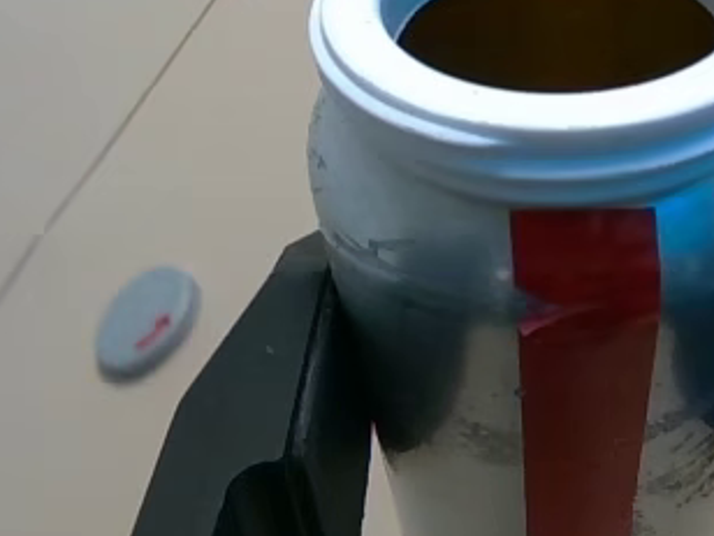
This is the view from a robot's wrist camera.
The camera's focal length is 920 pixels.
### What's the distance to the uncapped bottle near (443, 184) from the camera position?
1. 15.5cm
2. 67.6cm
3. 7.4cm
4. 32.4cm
3. 7.4cm

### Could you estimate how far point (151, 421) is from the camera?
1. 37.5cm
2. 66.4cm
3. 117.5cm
1. 37.5cm

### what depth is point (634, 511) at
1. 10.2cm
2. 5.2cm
1. 10.2cm

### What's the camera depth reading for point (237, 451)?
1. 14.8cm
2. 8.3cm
2. 8.3cm

